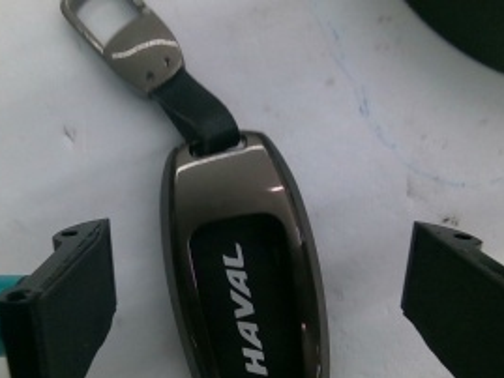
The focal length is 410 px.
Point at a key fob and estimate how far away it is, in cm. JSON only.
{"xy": [240, 247], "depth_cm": 10.9}
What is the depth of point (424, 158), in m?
0.120
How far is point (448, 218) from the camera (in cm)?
11.9
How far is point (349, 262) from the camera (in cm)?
11.8
